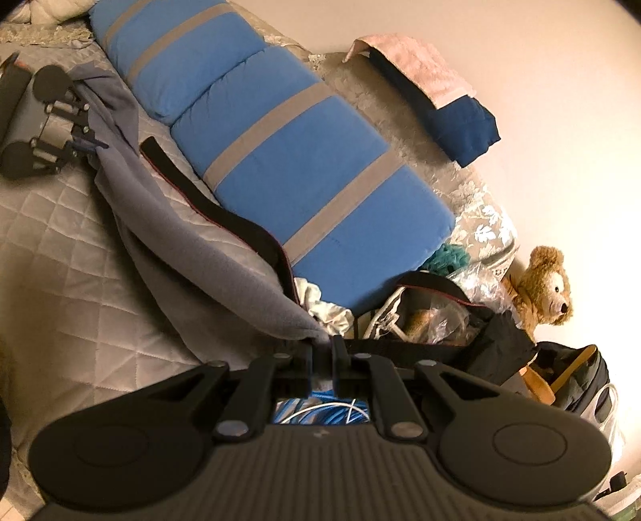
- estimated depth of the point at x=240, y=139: 53.7 cm
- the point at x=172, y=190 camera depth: 48.8 cm
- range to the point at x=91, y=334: 23.2 cm
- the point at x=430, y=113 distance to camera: 53.9 cm
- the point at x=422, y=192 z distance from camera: 55.8 cm
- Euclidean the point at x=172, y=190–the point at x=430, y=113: 54.6 cm
